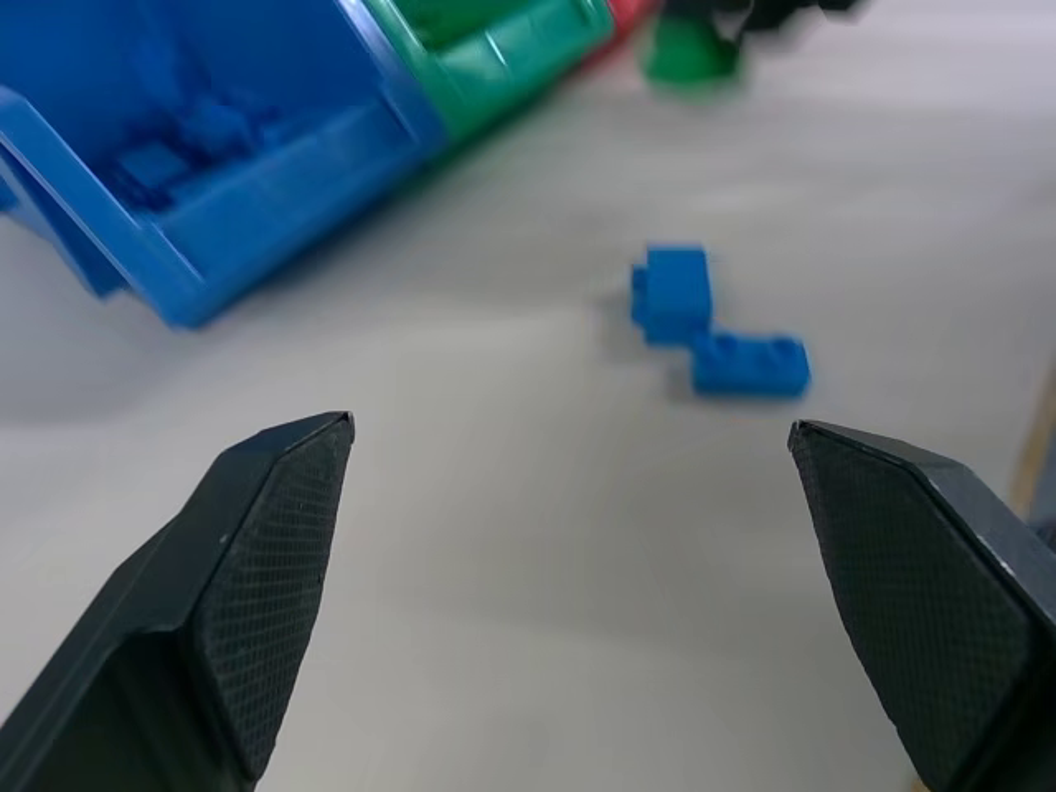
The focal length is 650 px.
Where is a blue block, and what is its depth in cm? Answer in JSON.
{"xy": [731, 363], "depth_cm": 18.4}
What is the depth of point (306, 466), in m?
0.081
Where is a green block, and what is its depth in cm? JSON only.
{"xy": [482, 56], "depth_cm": 27.2}
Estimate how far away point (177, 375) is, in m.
0.211
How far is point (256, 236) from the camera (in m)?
0.210
